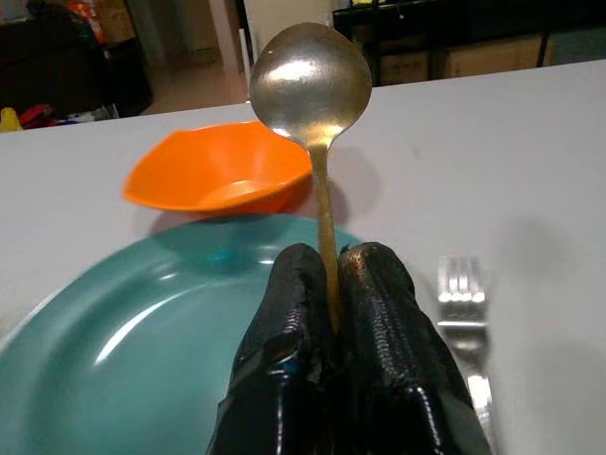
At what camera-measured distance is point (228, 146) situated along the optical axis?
410 millimetres

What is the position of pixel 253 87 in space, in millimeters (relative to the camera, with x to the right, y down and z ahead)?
(-17, -49, 138)

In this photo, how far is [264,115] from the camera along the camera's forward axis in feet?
0.45

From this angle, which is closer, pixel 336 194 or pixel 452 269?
pixel 452 269

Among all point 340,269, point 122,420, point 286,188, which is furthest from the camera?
point 286,188

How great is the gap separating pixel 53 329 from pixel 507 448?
0.25 meters

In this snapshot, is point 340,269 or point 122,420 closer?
point 340,269

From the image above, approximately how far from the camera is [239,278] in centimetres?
27.1

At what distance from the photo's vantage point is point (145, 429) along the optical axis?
196 mm

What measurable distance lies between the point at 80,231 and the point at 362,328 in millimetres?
388

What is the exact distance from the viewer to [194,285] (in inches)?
10.77

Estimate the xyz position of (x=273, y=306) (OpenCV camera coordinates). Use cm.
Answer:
(-0.5, 1.4, 7.3)

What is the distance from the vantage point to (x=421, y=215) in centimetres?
32.3

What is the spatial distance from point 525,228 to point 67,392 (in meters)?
0.31

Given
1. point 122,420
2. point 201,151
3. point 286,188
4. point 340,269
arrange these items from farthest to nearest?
point 201,151 > point 286,188 > point 122,420 > point 340,269

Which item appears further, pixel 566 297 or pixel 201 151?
pixel 201 151

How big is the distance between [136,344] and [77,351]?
0.115 feet

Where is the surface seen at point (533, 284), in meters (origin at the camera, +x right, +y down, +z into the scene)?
(0.141, 0.035, 0.244)

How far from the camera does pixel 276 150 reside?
389mm

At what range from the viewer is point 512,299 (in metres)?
0.23

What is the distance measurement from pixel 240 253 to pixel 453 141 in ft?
0.91

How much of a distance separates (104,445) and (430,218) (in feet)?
0.86

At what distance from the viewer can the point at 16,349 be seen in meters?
0.23
